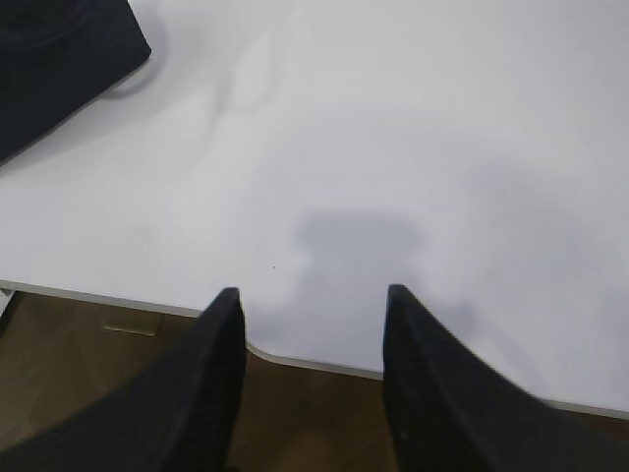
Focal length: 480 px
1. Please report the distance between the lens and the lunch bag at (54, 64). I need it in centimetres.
37.8 centimetres
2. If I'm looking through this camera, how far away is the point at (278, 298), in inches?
14.2 inches
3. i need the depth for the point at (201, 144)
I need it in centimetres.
44.1 centimetres
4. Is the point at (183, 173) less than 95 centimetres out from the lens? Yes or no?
Yes
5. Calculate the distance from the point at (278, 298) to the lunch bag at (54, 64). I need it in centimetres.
25.1 centimetres
